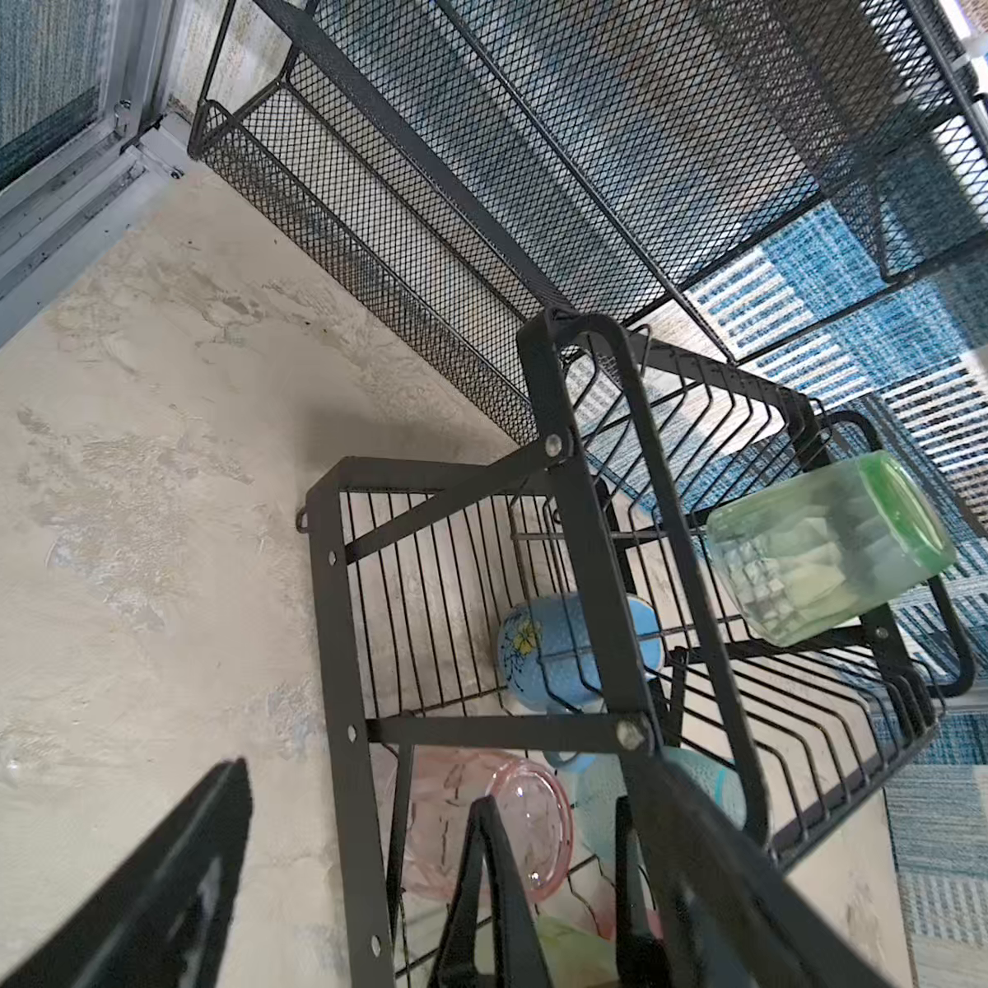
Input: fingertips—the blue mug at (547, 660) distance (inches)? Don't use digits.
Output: thirteen inches
